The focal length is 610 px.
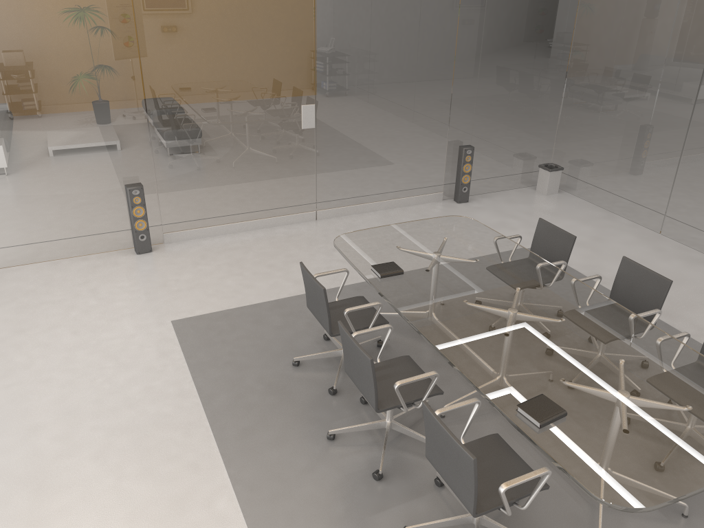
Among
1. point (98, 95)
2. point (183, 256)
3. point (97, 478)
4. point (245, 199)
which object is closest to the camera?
point (97, 478)

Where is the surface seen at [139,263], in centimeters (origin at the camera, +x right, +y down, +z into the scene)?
(-207, 0, 595)

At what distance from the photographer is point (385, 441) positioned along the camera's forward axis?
12.0 feet

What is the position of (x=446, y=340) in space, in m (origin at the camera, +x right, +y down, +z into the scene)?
(0.55, 0.45, 3.54)

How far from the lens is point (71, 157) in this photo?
5658mm

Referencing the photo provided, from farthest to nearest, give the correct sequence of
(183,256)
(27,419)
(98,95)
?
(183,256)
(98,95)
(27,419)

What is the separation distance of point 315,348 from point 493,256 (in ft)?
5.01

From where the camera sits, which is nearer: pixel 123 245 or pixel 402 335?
pixel 402 335

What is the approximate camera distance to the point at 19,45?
5.12 m

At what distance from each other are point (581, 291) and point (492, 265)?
641mm

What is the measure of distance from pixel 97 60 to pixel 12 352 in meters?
2.63

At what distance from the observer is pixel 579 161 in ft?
25.5

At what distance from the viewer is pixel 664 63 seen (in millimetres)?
6456

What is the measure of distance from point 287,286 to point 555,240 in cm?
237

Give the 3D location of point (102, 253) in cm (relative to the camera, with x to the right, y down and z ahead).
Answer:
(-252, -11, 614)

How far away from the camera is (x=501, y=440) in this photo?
3.24 m

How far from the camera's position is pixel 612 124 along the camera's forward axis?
23.6 feet

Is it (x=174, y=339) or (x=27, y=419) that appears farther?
(x=174, y=339)

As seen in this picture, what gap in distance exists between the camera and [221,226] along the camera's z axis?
656cm

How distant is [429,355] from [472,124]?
376 cm

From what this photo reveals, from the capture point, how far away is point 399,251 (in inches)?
182

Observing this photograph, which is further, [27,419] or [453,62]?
[453,62]

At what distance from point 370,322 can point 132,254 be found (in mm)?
3103
